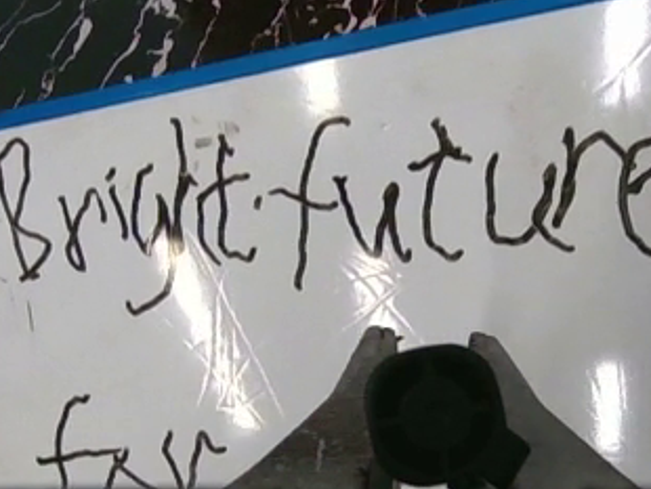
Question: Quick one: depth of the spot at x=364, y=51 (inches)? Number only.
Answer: 9.0

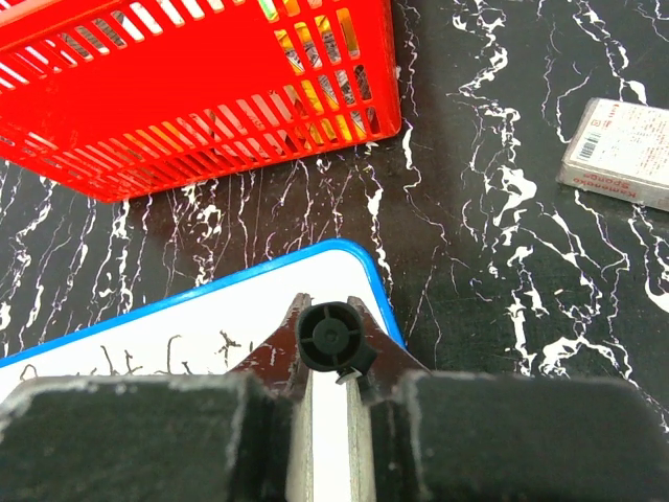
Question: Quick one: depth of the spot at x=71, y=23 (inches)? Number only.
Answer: 10.3

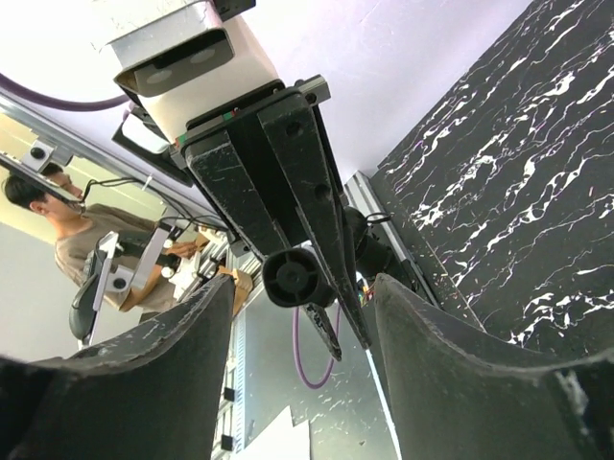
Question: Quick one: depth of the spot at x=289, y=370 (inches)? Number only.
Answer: 28.2

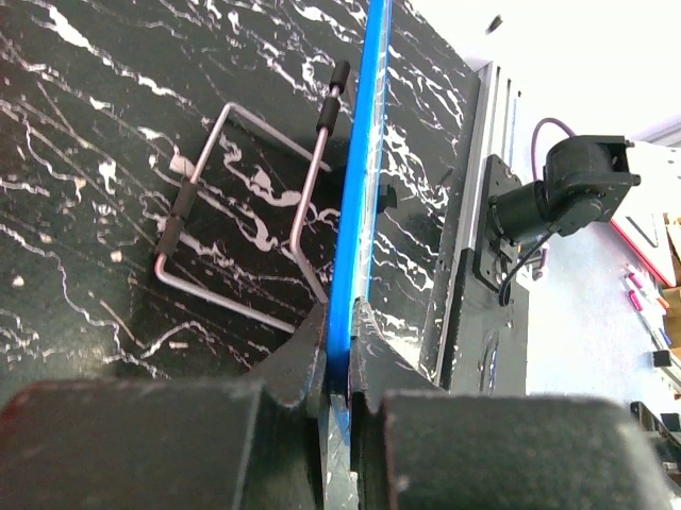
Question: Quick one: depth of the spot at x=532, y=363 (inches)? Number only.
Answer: 19.2

